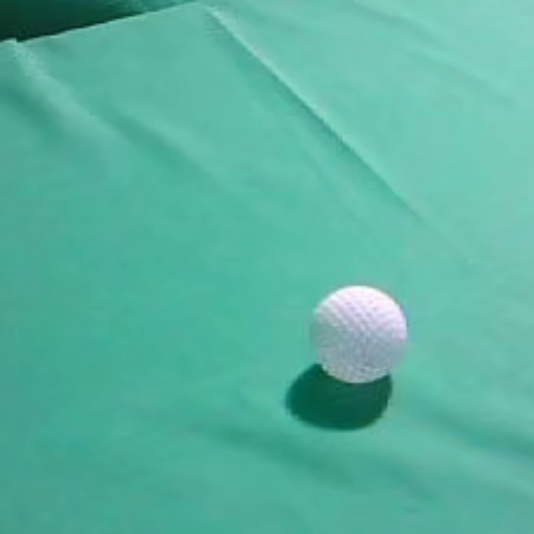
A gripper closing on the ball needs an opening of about 3.8 cm.
